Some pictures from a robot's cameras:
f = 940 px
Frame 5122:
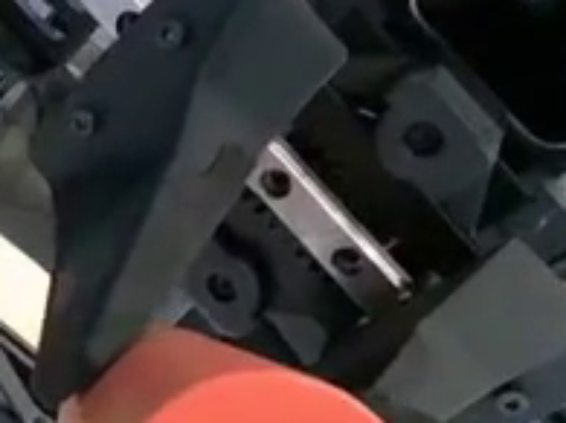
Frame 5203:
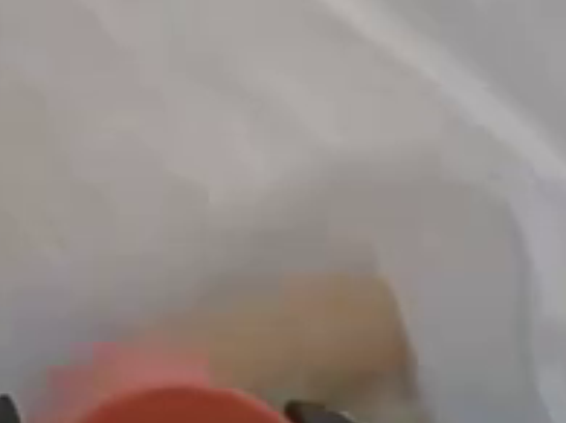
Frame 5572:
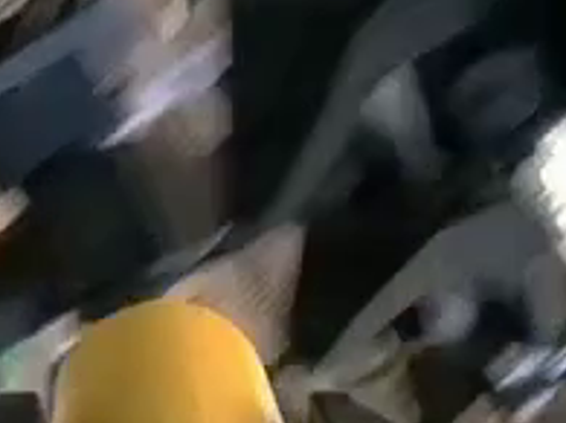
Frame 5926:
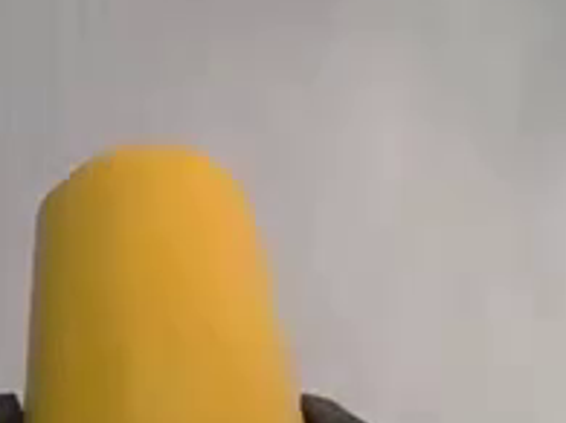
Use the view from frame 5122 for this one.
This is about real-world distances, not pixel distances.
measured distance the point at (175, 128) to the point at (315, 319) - 6.2 cm
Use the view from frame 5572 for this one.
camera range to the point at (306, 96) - 22.6 cm
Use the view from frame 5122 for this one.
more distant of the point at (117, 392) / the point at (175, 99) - the point at (175, 99)
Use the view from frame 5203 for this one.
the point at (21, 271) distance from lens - 23.9 cm
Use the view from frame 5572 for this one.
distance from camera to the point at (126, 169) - 46.4 cm
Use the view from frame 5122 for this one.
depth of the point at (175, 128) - 15.4 cm
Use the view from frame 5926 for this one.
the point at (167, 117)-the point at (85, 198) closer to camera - the point at (85, 198)
